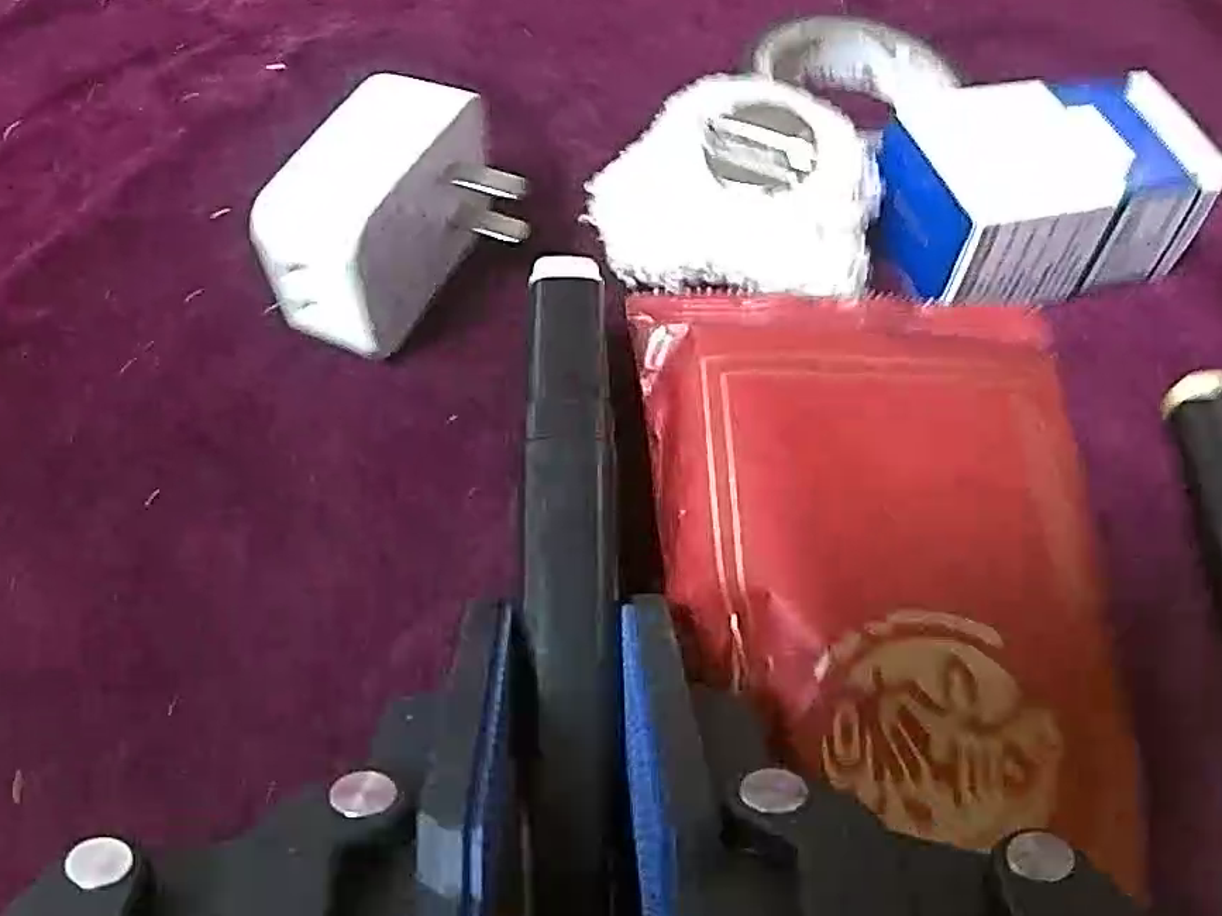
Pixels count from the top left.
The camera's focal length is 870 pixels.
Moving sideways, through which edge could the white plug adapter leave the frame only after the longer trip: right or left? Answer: right
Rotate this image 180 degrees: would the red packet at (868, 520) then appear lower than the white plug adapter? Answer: no
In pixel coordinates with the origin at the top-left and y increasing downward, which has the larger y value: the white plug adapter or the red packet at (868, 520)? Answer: the red packet
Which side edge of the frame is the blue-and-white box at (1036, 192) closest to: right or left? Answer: right
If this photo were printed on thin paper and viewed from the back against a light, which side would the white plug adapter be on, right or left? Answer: right
